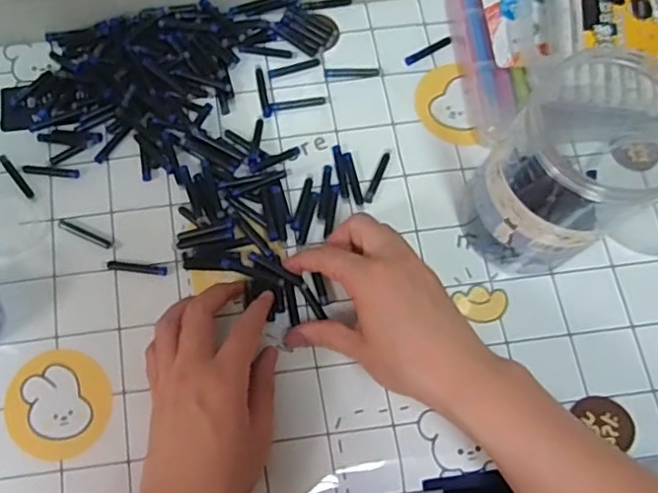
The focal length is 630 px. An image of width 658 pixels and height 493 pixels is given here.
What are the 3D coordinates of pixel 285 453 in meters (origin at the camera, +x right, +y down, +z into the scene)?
(-0.032, 0.149, 0.448)

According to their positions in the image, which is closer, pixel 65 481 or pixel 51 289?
pixel 65 481

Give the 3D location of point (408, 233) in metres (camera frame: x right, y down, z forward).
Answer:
(0.063, -0.010, 0.519)

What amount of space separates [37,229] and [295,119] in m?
0.23

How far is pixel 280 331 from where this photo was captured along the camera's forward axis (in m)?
0.48

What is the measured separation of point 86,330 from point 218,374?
0.13 m

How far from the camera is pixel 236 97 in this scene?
54.0cm

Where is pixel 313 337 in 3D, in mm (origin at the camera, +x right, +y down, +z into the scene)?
(-12, 67, 458)

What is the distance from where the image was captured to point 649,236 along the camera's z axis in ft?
1.78

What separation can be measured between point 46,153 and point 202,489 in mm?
308

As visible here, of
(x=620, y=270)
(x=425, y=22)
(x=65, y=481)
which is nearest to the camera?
(x=65, y=481)

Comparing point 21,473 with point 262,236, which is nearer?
point 21,473

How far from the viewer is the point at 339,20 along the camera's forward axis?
1.909 feet

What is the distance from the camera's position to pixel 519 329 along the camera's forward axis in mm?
504

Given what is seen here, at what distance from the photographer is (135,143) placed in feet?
1.68

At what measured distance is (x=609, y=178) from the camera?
554 mm

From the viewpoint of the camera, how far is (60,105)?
0.52 m

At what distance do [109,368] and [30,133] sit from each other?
215 mm

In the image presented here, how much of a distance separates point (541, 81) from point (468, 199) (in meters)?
0.11

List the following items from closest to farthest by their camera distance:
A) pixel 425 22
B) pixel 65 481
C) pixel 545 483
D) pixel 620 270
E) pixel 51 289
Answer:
1. pixel 545 483
2. pixel 65 481
3. pixel 51 289
4. pixel 620 270
5. pixel 425 22

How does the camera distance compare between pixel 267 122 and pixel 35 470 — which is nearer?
pixel 35 470

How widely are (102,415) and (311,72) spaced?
33.7 cm

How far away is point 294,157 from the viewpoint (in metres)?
0.53
